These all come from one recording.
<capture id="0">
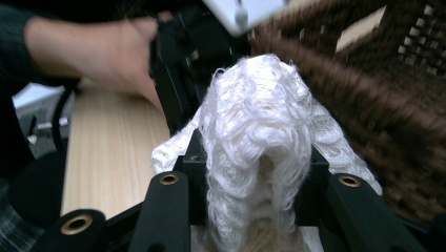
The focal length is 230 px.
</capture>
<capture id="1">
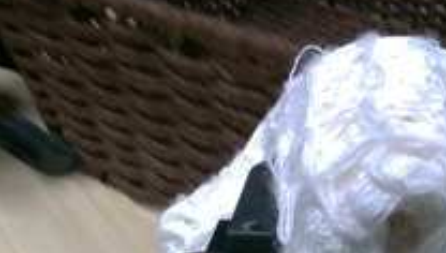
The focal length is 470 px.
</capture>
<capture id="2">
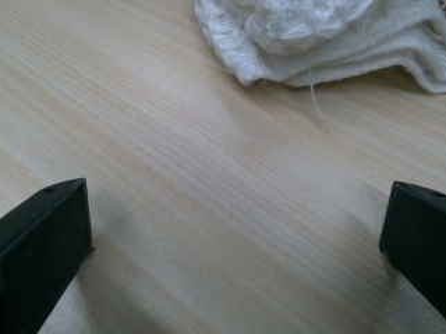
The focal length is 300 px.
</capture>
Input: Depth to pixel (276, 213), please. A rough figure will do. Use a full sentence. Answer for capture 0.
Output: The camera is separated from pixel (276, 213) by 0.08 metres.
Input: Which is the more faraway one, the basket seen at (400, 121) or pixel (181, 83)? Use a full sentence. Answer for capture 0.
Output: Given the basket seen at (400, 121) and pixel (181, 83), the farther one from the lens is pixel (181, 83).
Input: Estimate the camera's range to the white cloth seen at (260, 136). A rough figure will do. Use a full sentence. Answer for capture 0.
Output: The distance from the camera to the white cloth seen at (260, 136) is 0.07 metres.
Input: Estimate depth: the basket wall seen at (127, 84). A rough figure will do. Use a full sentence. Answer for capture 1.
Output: The z-distance from the camera to the basket wall seen at (127, 84) is 0.20 metres.
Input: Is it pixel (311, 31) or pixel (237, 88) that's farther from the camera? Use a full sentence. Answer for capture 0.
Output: Between pixel (311, 31) and pixel (237, 88), the more distant from the lens is pixel (311, 31).
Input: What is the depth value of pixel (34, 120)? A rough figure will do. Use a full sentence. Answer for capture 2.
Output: Relative to the camera, pixel (34, 120) sits at a depth of 0.11 metres.
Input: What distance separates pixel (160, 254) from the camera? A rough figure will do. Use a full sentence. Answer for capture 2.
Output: The z-distance from the camera to pixel (160, 254) is 0.09 metres.
